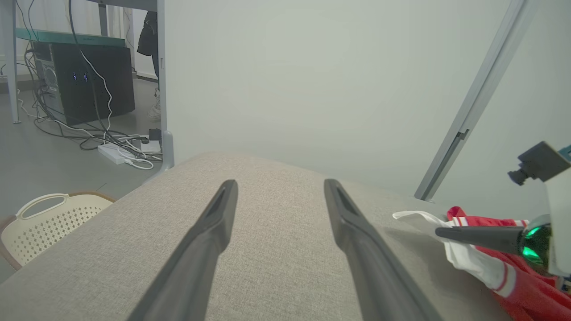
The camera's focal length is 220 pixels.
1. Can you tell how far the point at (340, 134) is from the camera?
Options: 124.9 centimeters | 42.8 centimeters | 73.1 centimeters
73.1 centimeters
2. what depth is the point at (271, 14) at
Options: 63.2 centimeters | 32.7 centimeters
63.2 centimeters
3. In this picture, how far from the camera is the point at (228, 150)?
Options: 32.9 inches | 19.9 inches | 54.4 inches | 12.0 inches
32.9 inches
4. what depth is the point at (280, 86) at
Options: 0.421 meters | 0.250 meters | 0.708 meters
0.708 meters
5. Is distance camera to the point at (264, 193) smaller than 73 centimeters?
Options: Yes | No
Yes
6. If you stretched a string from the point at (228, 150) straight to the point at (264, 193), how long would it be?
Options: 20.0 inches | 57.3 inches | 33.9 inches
20.0 inches
